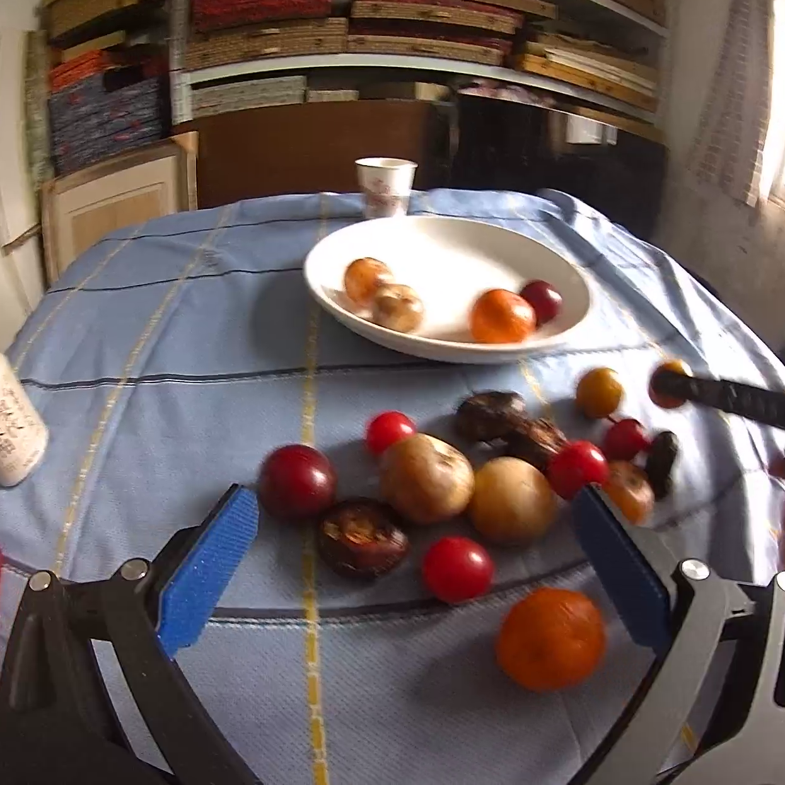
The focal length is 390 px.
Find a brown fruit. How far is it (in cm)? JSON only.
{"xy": [427, 476], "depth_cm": 16.8}
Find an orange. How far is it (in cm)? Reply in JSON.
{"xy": [550, 637], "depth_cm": 11.3}
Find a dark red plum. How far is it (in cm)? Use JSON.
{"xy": [297, 480], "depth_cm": 16.6}
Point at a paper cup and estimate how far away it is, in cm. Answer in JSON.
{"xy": [386, 186], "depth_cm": 45.8}
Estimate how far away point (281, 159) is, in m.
1.078
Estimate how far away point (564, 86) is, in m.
1.077
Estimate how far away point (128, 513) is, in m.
0.168
